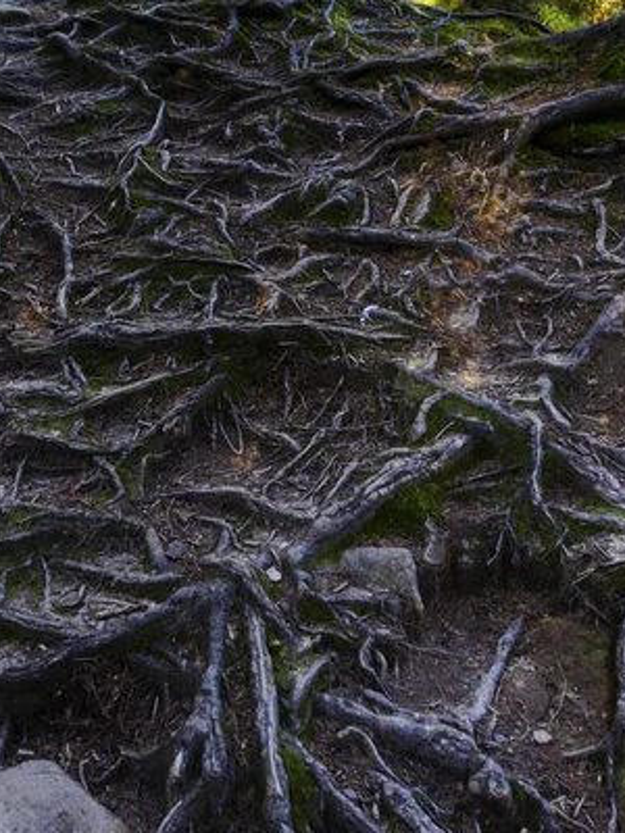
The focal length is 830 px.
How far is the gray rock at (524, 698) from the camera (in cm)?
353.6
